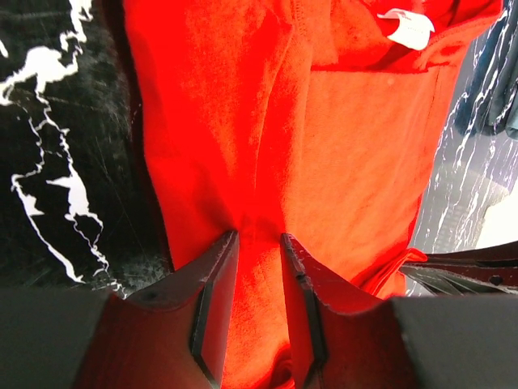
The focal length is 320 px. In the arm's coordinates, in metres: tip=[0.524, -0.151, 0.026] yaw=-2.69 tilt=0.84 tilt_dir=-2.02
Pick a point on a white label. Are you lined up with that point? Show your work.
White label: pixel (413, 32)
Where the gripper would land, going straight down: (253, 237)
Gap right in the image ≈ 0.108 m
Gap up in the image ≈ 0.096 m
Image right, in the arm's axes = (cos(yaw), sin(yaw)) = (cos(-2.69), sin(-2.69)) = (-0.900, -0.436)
Image up, in the arm's axes = (-sin(yaw), cos(yaw)) = (0.436, -0.900)
Move = gap right * image right + gap up * image up = 0.108 * (-0.900, -0.436) + 0.096 * (0.436, -0.900) = (-0.055, -0.133) m
Goal = tip + move = (0.524, -0.151) + (-0.055, -0.133) = (0.469, -0.284) m
Length of the move = sqrt((-0.055)^2 + (-0.133)^2) = 0.144 m
Lined up (within 0.02 m)? 0.144 >= 0.02, so no
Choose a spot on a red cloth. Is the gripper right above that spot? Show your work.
Red cloth: pixel (292, 121)
Where the gripper would land, going straight down: (253, 237)
Gap right in the image ≈ 0.022 m
Gap up in the image ≈ 0.052 m
Image right, in the arm's axes = (cos(yaw), sin(yaw)) = (cos(-2.69), sin(-2.69)) = (-0.900, -0.436)
Image up, in the arm's axes = (-sin(yaw), cos(yaw)) = (0.436, -0.900)
Move = gap right * image right + gap up * image up = 0.022 * (-0.900, -0.436) + 0.052 * (0.436, -0.900) = (0.003, -0.056) m
Goal = tip + move = (0.524, -0.151) + (0.003, -0.056) = (0.527, -0.207) m
Length of the move = sqrt(0.003^2 + (-0.056)^2) = 0.056 m
Lined up (within 0.02 m)? 0.056 >= 0.02, so no
